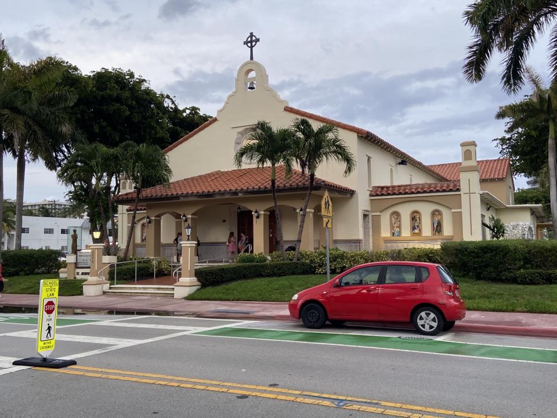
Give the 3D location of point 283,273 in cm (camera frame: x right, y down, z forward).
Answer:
(20, 258, 2023)

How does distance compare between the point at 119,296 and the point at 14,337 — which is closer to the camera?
the point at 14,337

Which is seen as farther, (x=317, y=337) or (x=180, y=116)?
(x=180, y=116)

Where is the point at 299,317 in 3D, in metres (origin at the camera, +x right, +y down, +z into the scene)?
(0.46, 2.45, 11.44)

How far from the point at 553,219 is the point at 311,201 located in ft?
41.5

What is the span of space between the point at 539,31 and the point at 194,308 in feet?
49.2

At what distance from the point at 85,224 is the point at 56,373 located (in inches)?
2384

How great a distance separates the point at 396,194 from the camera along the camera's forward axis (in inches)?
970

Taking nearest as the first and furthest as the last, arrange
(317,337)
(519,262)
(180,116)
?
(317,337), (519,262), (180,116)

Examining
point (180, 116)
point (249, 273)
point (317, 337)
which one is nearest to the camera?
point (317, 337)

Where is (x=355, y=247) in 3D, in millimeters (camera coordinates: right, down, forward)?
(3634, 1810, 23828)

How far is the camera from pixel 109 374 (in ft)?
23.3

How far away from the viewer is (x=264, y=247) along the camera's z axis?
76.4ft

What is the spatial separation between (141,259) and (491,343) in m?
17.2

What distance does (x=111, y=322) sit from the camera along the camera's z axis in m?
13.2

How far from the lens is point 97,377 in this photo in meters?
6.98

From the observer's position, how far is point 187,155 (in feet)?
93.6

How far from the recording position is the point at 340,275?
11148 mm

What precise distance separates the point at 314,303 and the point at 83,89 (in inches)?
985

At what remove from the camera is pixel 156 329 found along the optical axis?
461 inches

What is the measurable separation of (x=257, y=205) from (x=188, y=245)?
5350mm

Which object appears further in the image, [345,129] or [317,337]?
[345,129]

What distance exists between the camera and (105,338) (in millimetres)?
10414
